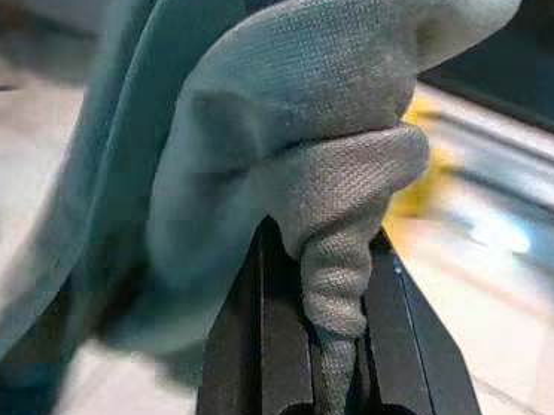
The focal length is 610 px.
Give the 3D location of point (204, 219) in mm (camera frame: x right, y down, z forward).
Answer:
(-12, 2, 103)

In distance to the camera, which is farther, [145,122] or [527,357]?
[527,357]

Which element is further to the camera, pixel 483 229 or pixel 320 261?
pixel 483 229

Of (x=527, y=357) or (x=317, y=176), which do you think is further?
(x=527, y=357)

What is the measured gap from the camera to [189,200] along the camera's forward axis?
101 mm

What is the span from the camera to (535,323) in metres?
0.87

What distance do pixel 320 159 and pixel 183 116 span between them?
0.081 ft

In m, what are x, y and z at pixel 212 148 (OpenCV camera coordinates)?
(-0.010, -0.009, 0.088)

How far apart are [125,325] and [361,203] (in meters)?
0.07

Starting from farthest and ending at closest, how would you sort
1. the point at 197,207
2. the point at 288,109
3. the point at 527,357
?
the point at 527,357
the point at 197,207
the point at 288,109

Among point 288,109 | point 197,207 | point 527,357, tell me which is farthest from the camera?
point 527,357

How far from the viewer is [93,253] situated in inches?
4.77

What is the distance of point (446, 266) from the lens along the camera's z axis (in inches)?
35.98

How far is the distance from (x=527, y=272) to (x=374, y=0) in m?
0.93

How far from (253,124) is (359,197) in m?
0.02

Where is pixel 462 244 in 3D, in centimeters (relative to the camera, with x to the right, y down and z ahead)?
(28.2, 5.4, 94.1)

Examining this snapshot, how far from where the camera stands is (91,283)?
0.408ft

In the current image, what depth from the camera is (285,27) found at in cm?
7.0

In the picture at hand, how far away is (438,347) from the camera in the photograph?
0.07m

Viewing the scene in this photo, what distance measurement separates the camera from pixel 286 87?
0.07 metres

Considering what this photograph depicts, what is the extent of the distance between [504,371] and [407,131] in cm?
83.4

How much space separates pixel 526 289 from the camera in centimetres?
90.3

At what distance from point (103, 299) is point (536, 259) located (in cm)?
91.8
